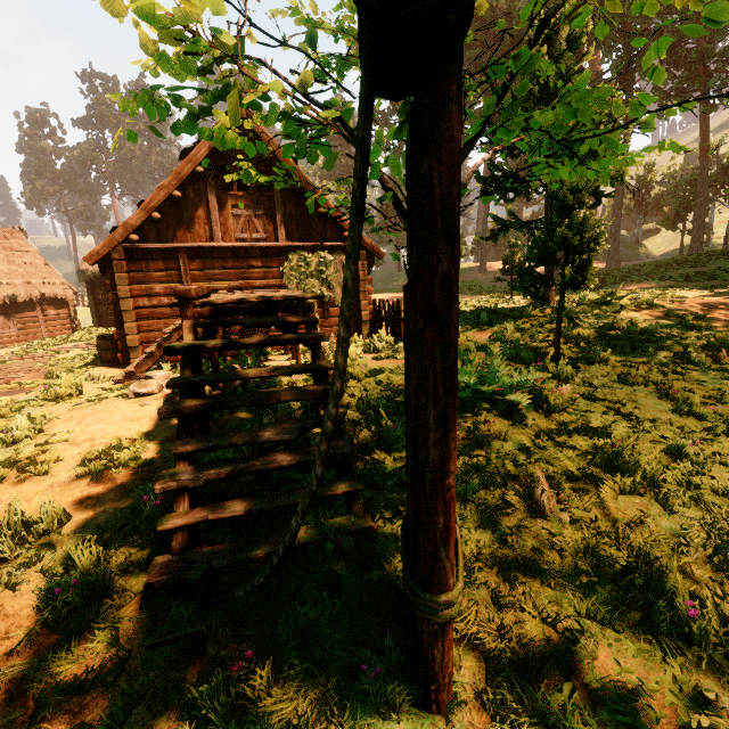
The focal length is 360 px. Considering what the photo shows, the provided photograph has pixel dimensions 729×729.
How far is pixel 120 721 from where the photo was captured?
205cm

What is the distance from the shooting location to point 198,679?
2.12 m

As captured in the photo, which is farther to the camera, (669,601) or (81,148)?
(81,148)

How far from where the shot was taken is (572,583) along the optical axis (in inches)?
97.0

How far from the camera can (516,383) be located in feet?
16.7

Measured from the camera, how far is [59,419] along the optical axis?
6270 mm

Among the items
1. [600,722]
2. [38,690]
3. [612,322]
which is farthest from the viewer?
[612,322]

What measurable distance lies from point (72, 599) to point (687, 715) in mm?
3943

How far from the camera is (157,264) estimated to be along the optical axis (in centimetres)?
1127

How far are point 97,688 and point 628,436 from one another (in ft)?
16.4

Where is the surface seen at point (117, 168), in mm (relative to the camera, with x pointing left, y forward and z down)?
(43089, 63688, -34332)

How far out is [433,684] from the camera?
1.88 metres

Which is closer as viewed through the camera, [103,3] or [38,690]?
[103,3]

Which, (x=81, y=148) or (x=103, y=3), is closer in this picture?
(x=103, y=3)

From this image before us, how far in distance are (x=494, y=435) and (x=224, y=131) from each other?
376 centimetres

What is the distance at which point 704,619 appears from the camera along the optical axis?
81.7 inches

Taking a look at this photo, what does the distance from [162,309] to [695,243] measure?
32.3 metres

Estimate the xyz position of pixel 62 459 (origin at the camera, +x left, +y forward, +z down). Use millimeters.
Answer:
(4019, 4844, 1264)

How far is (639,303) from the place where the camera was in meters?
10.5

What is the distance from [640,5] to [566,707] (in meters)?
2.99

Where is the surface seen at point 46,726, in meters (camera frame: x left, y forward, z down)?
(1.76, 2.01, 1.99)

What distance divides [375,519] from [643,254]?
149ft

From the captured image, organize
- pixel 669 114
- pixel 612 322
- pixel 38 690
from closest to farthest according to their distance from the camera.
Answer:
1. pixel 38 690
2. pixel 669 114
3. pixel 612 322
